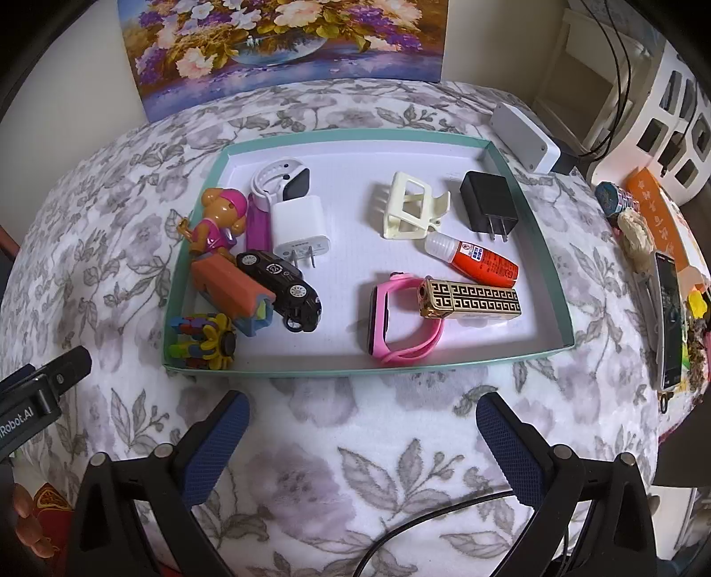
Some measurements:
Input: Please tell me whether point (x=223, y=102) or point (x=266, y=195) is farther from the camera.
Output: point (x=223, y=102)
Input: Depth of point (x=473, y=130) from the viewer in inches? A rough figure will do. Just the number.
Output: 11
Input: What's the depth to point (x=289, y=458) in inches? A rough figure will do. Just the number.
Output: 6
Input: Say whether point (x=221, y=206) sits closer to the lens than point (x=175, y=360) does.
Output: No.
